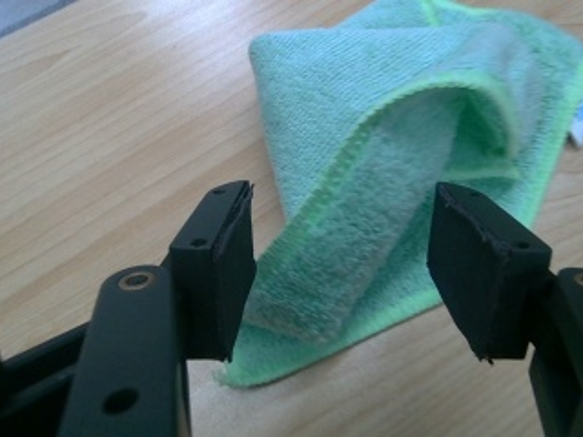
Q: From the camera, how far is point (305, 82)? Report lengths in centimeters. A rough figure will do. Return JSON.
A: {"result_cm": 15}
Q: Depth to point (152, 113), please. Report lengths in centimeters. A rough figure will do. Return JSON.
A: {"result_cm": 21}
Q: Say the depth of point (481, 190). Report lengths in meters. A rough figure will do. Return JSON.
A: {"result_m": 0.16}
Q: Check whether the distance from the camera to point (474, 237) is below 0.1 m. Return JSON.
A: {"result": true}
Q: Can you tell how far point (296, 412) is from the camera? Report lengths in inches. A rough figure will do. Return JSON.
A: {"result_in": 6}
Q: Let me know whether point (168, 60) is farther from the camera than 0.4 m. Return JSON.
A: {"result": false}
